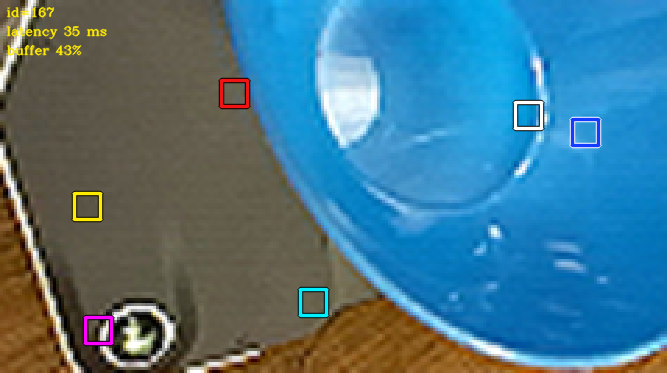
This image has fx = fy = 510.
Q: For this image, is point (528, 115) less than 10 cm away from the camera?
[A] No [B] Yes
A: [A] No
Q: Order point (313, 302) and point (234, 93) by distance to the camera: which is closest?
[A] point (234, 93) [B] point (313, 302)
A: [A] point (234, 93)
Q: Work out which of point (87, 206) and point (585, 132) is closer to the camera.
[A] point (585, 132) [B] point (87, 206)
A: [A] point (585, 132)
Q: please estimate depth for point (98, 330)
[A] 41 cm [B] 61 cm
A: [A] 41 cm
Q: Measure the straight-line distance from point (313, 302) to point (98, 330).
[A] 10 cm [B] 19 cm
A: [B] 19 cm
